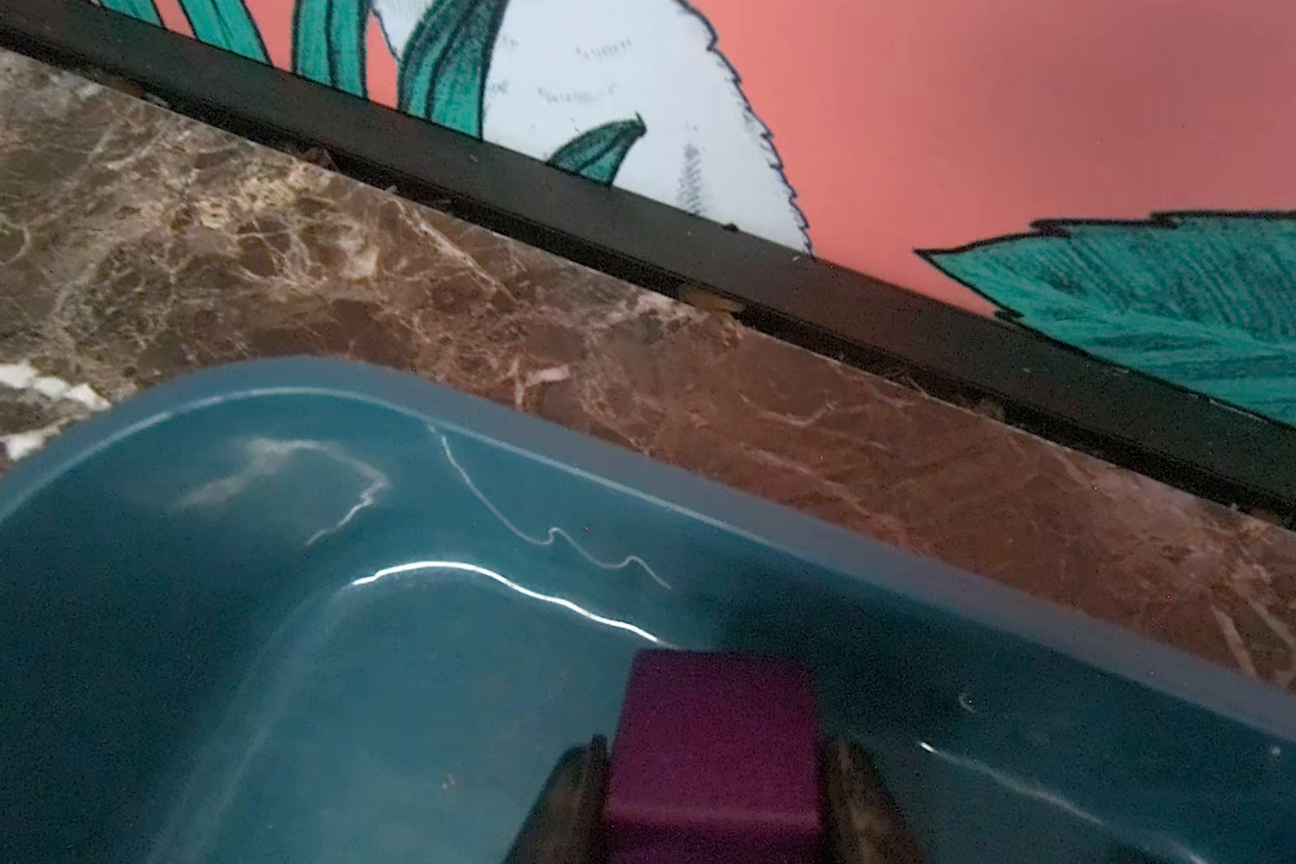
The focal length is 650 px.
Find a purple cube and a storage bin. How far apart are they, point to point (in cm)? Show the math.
Purple cube: at (712, 811), depth: about 7.9 cm
Storage bin: at (186, 619), depth: about 11.6 cm
Gap in the image plane: about 9.5 cm
Depth gap = 11.6 - 7.9 = 3.7 cm
Distance = sqrt(gap in the image plane^2 + depth gap^2) = sqrt(9.5^2 + 3.7^2) = 10.2 cm
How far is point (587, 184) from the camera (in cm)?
21.3
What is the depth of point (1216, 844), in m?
0.122
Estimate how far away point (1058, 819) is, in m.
0.130
